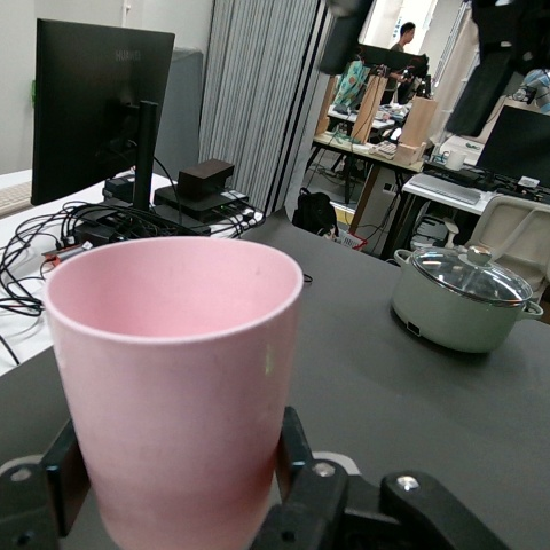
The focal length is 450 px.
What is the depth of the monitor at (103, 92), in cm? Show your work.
Physical size ≈ 30.7 cm
Edges: (99, 181), (106, 27)
Size in pixels = √((106 − 99)² + (181 − 27)²) = 154 px
Distance from the camera = focal length × physical size / size in pixels = 450 × 30.7 / 154 = 89.7 cm
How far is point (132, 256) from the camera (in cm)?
14.7
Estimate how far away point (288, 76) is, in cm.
222.9
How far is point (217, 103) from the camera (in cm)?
250.9
